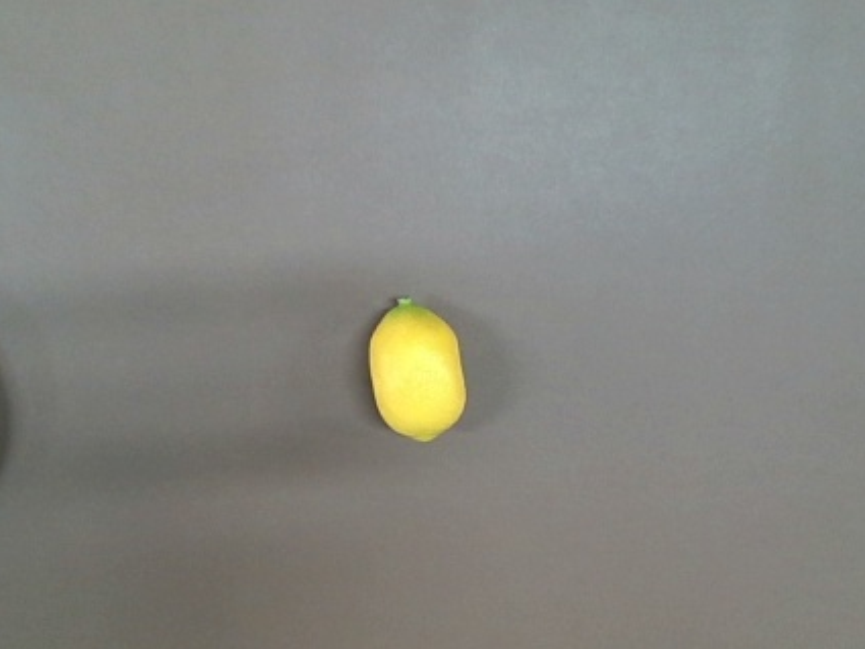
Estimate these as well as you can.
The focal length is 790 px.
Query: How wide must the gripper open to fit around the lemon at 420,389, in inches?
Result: Around 2in, I'd say.
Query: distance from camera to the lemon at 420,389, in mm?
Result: About 485mm from the camera.
